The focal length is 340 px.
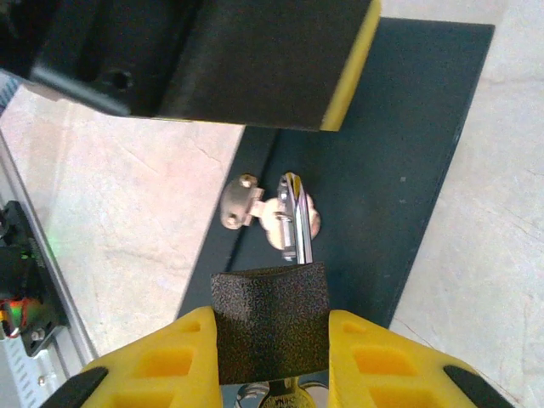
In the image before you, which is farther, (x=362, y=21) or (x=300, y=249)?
(x=300, y=249)

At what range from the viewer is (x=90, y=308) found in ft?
1.165

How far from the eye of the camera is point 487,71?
0.211 metres

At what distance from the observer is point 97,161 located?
1.252ft

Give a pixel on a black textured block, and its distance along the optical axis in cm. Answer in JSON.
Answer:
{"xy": [270, 341], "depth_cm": 8.8}

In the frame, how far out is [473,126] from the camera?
21.1cm

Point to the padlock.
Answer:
(268,217)

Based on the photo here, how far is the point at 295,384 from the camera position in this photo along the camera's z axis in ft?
0.298

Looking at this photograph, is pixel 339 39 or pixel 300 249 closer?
pixel 339 39

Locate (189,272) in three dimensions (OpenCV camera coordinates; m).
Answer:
(-0.070, 0.060, 0.299)

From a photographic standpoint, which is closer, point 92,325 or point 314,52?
point 314,52

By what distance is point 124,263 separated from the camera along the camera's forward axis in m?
0.340

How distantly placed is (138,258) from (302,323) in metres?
0.279

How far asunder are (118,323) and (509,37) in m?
0.396

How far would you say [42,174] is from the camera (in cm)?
43.2

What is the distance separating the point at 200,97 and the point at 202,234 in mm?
246

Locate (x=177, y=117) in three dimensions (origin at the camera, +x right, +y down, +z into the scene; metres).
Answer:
(-0.017, -0.016, 0.062)

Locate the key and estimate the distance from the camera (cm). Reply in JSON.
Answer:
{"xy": [295, 224], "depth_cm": 11.7}

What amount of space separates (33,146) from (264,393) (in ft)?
1.631

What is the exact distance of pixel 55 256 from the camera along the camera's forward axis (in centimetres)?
39.6
